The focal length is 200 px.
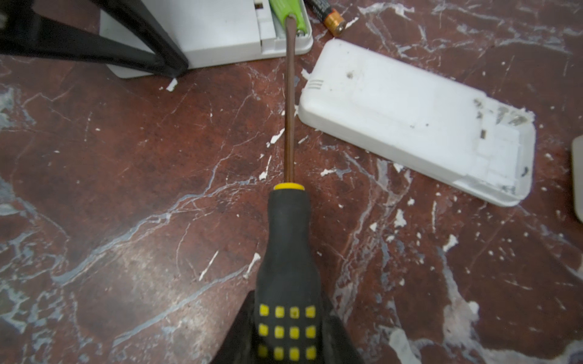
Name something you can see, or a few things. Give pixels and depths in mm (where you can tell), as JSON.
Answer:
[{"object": "black-and-yellow screwdriver handle", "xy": [288, 252]}, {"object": "green battery", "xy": [288, 12], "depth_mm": 125}]

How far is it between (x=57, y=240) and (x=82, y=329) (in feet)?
0.142

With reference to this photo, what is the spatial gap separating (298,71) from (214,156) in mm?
76

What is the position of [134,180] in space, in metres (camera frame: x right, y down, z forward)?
(-0.083, -0.002, 0.114)

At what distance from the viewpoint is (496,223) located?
0.114 metres

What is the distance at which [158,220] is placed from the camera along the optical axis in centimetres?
10.8

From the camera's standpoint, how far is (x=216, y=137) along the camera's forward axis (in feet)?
0.400

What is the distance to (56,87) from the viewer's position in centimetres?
12.8

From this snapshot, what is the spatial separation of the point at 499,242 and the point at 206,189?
6.39 inches

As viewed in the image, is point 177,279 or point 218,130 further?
point 218,130

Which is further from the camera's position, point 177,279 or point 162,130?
point 162,130

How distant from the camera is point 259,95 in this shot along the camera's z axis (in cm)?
13.1

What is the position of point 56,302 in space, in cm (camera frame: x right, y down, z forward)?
(-10.8, 5.3, 9.7)

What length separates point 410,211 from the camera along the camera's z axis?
114 millimetres

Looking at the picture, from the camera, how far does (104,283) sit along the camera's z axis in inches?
3.92

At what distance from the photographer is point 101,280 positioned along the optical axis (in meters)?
0.100

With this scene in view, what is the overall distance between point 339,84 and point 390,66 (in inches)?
1.33
